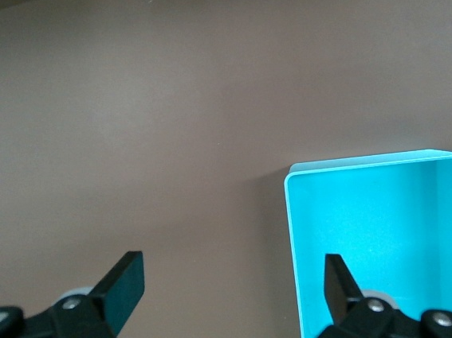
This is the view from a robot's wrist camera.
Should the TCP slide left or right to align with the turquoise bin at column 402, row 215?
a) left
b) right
b
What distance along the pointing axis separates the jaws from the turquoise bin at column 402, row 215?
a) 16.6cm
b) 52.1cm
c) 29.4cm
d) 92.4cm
c
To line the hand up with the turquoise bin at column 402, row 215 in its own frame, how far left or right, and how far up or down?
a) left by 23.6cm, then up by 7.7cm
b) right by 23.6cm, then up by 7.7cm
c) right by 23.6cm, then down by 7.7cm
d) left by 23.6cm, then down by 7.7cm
c
